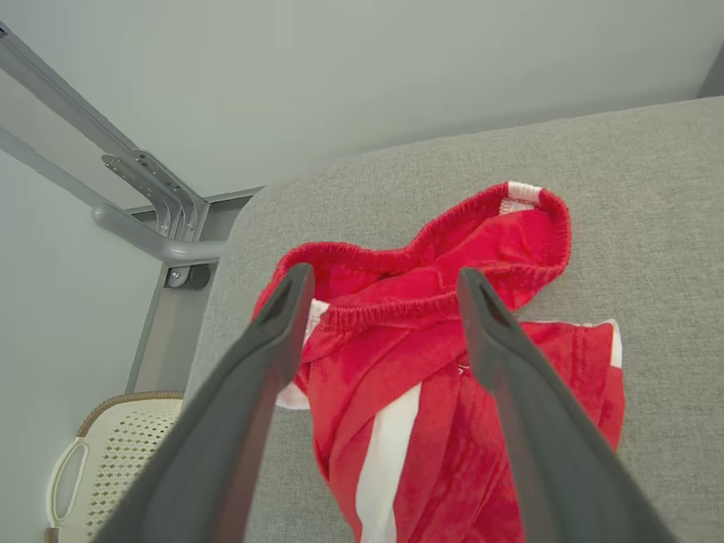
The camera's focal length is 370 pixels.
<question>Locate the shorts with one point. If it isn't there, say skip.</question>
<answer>column 434, row 362</answer>
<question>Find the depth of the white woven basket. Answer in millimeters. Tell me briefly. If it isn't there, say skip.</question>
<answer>The distance between the lens and the white woven basket is 518 mm.</answer>
